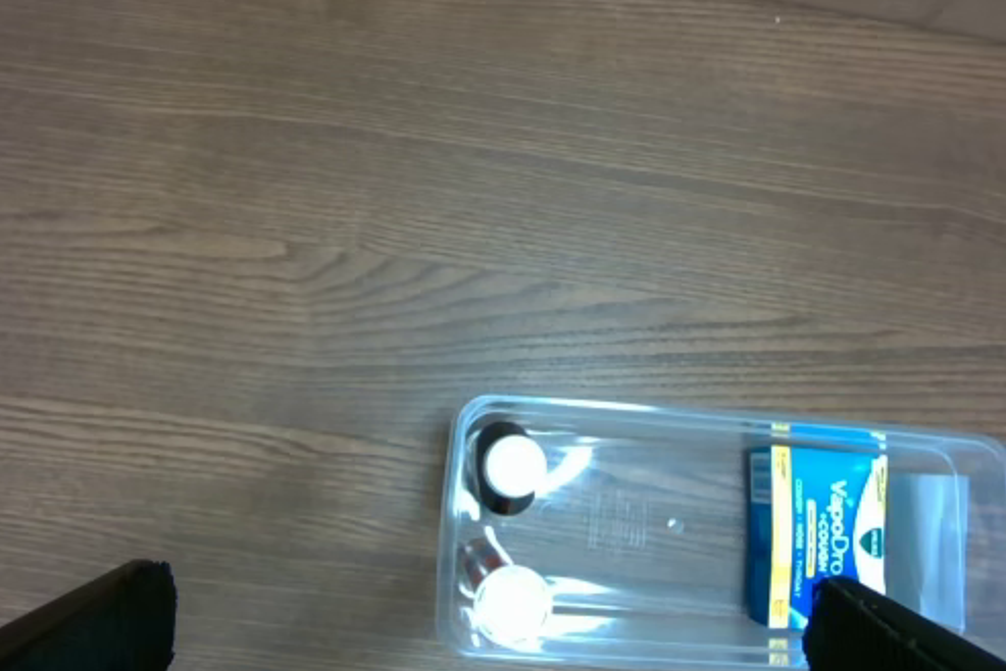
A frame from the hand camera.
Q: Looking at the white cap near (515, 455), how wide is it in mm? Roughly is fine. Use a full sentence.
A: Measured across, the white cap near (515, 455) comes to 30 millimeters.
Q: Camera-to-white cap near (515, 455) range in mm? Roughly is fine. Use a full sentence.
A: The distance from the camera to the white cap near (515, 455) is 321 millimeters.
